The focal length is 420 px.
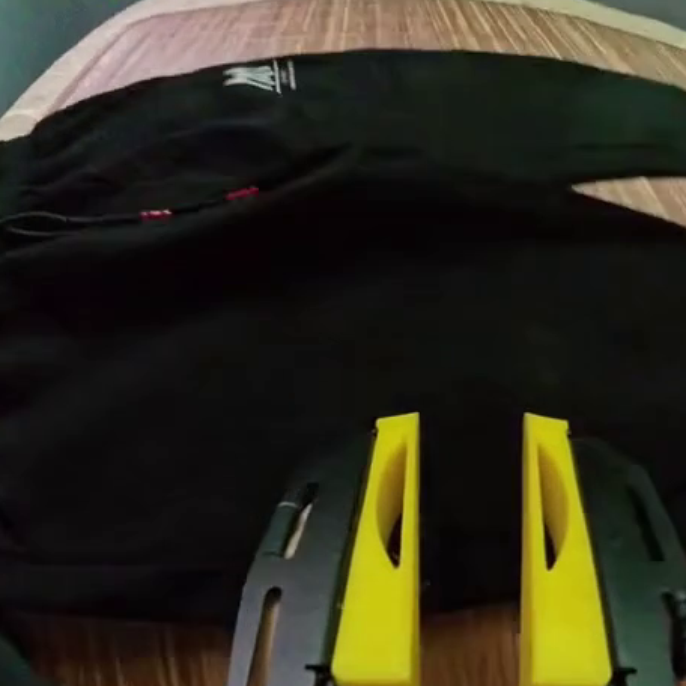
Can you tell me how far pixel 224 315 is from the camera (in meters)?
0.260

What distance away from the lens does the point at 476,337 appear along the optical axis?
0.241 metres

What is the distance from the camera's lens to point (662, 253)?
0.882 ft

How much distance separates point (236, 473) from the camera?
0.212 m

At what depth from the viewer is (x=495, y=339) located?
0.239m

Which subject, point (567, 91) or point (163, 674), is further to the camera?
point (567, 91)

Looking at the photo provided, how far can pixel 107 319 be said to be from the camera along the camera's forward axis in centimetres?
26.4

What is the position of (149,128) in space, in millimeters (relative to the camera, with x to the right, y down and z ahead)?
(-203, -216, 395)

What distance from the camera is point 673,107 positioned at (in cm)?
42.1

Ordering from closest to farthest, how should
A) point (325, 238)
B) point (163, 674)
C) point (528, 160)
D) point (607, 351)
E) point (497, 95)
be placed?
point (163, 674)
point (607, 351)
point (325, 238)
point (528, 160)
point (497, 95)

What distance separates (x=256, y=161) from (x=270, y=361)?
0.192 meters

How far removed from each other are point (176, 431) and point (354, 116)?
1.039 feet

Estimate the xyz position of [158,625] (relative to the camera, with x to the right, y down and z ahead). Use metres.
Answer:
(-0.110, 0.140, 0.189)

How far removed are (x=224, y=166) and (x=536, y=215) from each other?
0.832 ft

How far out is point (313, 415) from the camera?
0.739 ft

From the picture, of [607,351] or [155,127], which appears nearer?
[607,351]

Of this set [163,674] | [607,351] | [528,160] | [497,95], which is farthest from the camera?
[497,95]

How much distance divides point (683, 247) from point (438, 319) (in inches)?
9.07

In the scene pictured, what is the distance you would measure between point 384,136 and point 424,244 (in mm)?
148

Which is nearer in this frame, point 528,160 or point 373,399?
point 373,399

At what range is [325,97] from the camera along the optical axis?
1.345ft

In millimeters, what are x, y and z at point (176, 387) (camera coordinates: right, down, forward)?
(-96, 22, 238)
